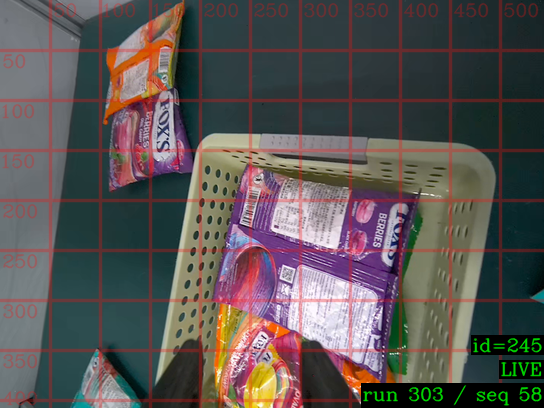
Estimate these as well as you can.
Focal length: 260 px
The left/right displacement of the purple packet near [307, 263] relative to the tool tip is 0.049 m right.
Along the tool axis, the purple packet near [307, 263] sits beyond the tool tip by 0.109 m.
